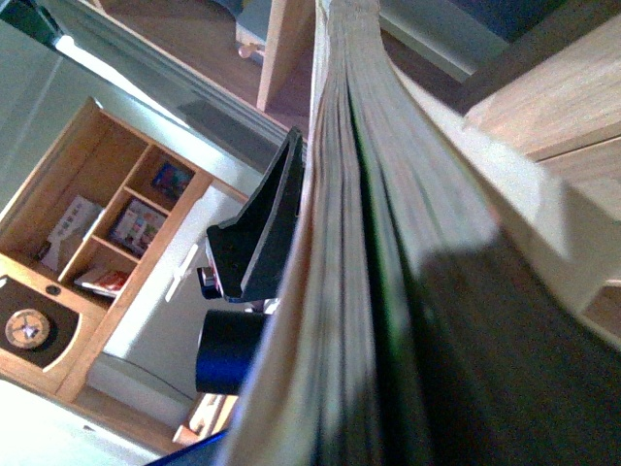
1. Distance of the spot at pixel 370,379 from the lens?
A. 0.018 m
B. 0.035 m
C. 0.068 m
C
2. Estimate how far from the lens the spot at pixel 393,97 is.
A. 0.025 m
B. 0.047 m
C. 0.013 m
D. 0.090 m
D
3. How far into the scene is the spot at pixel 433,128, counting from the camera?
A. 0.130 m
B. 0.061 m
C. 0.089 m
D. 0.190 m
C
4. For this image, determine the depth of the spot at pixel 423,301.
A. 0.016 m
B. 0.035 m
C. 0.076 m
D. 0.165 m
C
5. Which lies at a shorter distance from the camera: the spot at pixel 594,131 or the spot at pixel 248,418?
A. the spot at pixel 594,131
B. the spot at pixel 248,418
B
6. How long would a straight line from the spot at pixel 423,301 to the spot at pixel 400,449 be?
A. 0.027 m
B. 0.013 m
A
7. Check: the spot at pixel 400,449 nearer than 0.1 m to camera?
A. No
B. Yes
B
